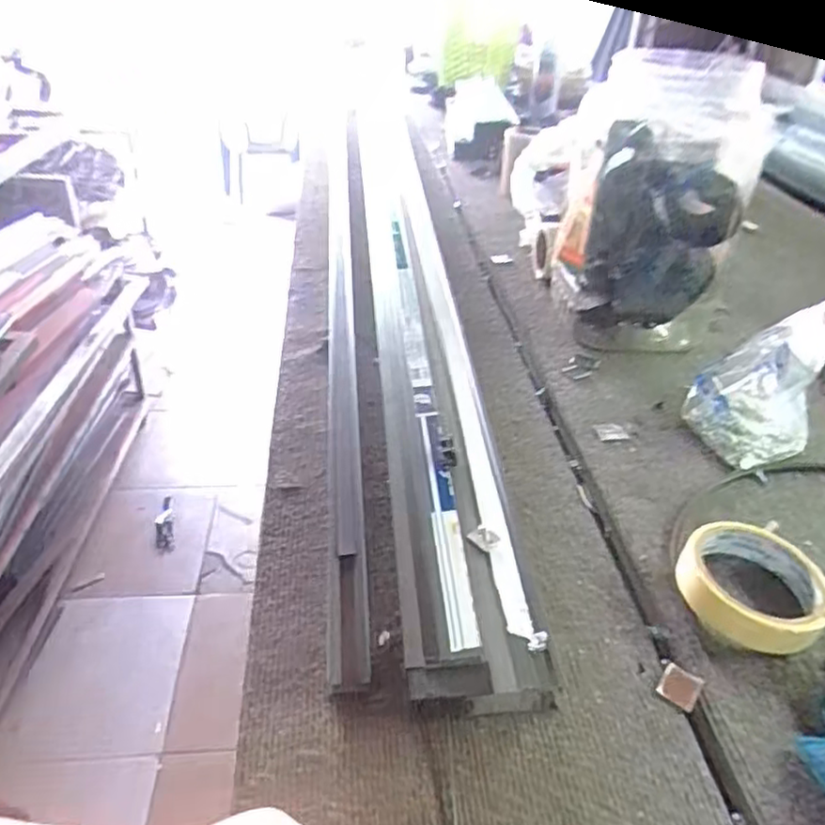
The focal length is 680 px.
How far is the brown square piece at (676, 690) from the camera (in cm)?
40.9
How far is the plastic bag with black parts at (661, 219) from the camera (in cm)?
71.8
